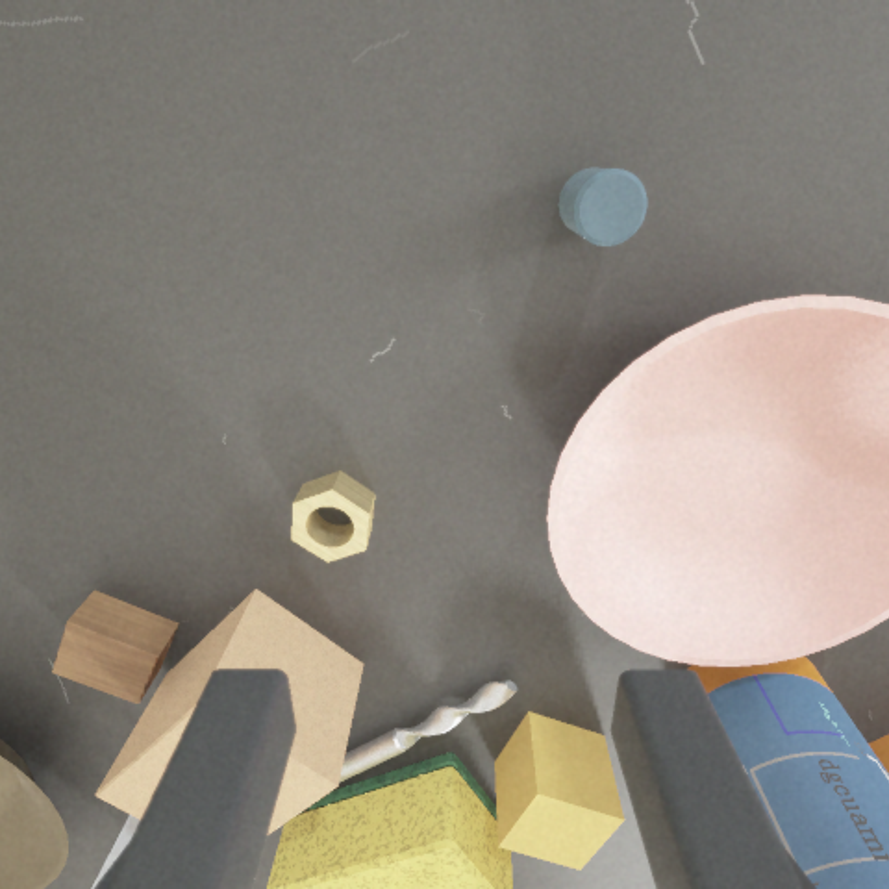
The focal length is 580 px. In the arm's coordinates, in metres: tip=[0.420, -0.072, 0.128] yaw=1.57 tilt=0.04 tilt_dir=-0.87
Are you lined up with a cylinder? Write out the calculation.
Cylinder: pixel (602, 204)
Spot straight below the gripper: (461, 406)
Error right in the picture ≈ 0.033 m
Error up in the picture ≈ 0.062 m
Picture right, in the arm's axes = (cos(yaw), sin(yaw)) = (cos(1.57), sin(1.57)) = (0.001, 1.000)
Picture up, in the arm's axes = (-sin(yaw), cos(yaw)) = (-1.000, 0.001)
Move = error right · picture right + error up · picture up = 0.033 · (0.001, 1.000) + 0.062 · (-1.000, 0.001) = (-0.062, 0.033) m
New position = tip + move = (0.420, -0.072) + (-0.062, 0.033) = (0.358, -0.039) m
Length of the move = √((-0.062)² + 0.033²) = 0.070 m
Lined up (within 0.02 m)? 0.070 ≥ 0.02, so no
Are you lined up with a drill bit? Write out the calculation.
Drill bit: pixel (430, 725)
Spot straight below the gripper: (461, 406)
Error right in the picture ≈ -0.013 m
Error up in the picture ≈ -0.143 m
Picture right, in the arm's axes = (cos(yaw), sin(yaw)) = (cos(1.57), sin(1.57)) = (0.001, 1.000)
Picture up, in the arm's axes = (-sin(yaw), cos(yaw)) = (-1.000, 0.001)
Move = error right · picture right + error up · picture up = -0.013 · (0.001, 1.000) + (-0.143) · (-1.000, 0.001) = (0.143, -0.013) m
New position = tip + move = (0.420, -0.072) + (0.143, -0.013) = (0.563, -0.085) m
Length of the move = √(0.143² + (-0.013)²) = 0.144 m
Lined up (within 0.02 m)? 0.144 ≥ 0.02, so no
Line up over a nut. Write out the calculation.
Nut: pixel (326, 532)
Spot straight below the gripper: (461, 406)
Error right in the picture ≈ -0.048 m
Error up in the picture ≈ -0.046 m
Picture right, in the arm's axes = (cos(yaw), sin(yaw)) = (cos(1.57), sin(1.57)) = (0.001, 1.000)
Picture up, in the arm's axes = (-sin(yaw), cos(yaw)) = (-1.000, 0.001)
Move = error right · picture right + error up · picture up = -0.048 · (0.001, 1.000) + (-0.046) · (-1.000, 0.001) = (0.046, -0.048) m
New position = tip + move = (0.420, -0.072) + (0.046, -0.048) = (0.466, -0.120) m
Length of the move = √(0.046² + (-0.048)²) = 0.066 m
Already lined up (within 0.02 m)? 0.066 ≥ 0.02, so no
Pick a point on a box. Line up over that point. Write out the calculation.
Box: pixel (250, 645)
Spot straight below the gripper: (461, 406)
Error right in the picture ≈ -0.074 m
Error up in the picture ≈ -0.081 m
Picture right, in the arm's axes = (cos(yaw), sin(yaw)) = (cos(1.57), sin(1.57)) = (0.001, 1.000)
Picture up, in the arm's axes = (-sin(yaw), cos(yaw)) = (-1.000, 0.001)
Move = error right · picture right + error up · picture up = -0.074 · (0.001, 1.000) + (-0.081) · (-1.000, 0.001) = (0.081, -0.074) m
New position = tip + move = (0.420, -0.072) + (0.081, -0.074) = (0.501, -0.146) m
Length of the move = √(0.081² + (-0.074)²) = 0.110 m
Already lined up (within 0.02 m)? 0.110 ≥ 0.02, so no
